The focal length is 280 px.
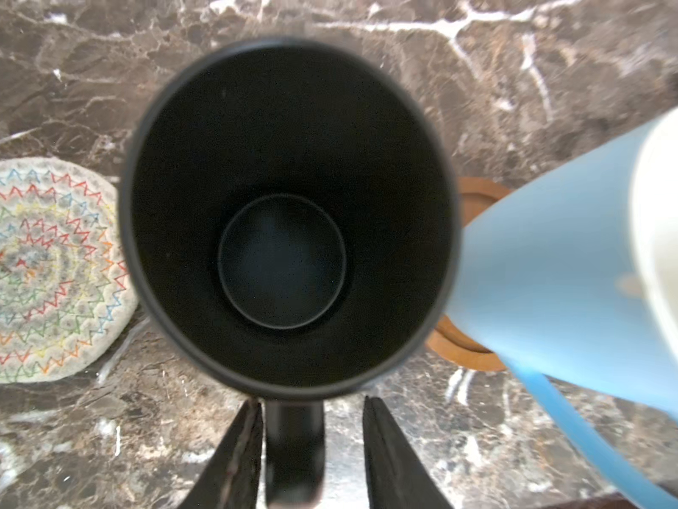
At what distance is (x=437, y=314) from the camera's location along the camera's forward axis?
0.069 metres

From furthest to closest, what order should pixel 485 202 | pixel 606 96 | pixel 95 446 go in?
1. pixel 606 96
2. pixel 485 202
3. pixel 95 446

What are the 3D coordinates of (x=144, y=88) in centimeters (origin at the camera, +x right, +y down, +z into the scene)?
(-11.6, -9.3, 15.9)

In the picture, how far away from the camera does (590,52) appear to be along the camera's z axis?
0.252 metres

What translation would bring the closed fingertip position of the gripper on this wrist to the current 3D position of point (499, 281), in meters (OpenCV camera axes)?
(0.071, -0.041, 0.022)

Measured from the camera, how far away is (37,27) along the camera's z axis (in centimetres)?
15.0

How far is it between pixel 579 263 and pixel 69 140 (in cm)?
23.2

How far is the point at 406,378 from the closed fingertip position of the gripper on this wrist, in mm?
93

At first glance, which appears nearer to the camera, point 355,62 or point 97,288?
point 355,62

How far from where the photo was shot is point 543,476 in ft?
0.600

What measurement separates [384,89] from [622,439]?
258 millimetres

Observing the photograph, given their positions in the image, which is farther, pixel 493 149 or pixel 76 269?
pixel 493 149

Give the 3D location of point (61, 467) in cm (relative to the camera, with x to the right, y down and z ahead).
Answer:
(-13.2, 9.5, 12.3)

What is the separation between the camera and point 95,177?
5.46 inches

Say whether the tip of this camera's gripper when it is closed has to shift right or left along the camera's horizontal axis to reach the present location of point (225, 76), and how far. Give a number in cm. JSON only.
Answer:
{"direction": "left", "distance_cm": 1.8}

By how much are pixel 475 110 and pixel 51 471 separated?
1.035 feet

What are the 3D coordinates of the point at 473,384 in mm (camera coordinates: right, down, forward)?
(80, 73, 181)

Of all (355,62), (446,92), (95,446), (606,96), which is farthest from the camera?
(606,96)

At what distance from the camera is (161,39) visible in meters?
0.167

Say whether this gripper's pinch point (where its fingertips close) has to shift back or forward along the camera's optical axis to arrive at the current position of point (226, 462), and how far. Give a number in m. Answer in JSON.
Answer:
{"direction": "back", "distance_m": 0.029}

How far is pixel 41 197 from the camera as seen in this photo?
13.1cm

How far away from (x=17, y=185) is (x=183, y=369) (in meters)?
0.121

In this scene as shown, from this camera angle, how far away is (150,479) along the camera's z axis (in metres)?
0.131

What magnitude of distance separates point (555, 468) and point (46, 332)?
0.953 feet

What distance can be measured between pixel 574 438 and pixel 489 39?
246mm

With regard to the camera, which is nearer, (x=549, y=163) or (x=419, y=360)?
(x=419, y=360)

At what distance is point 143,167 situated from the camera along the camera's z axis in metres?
0.058
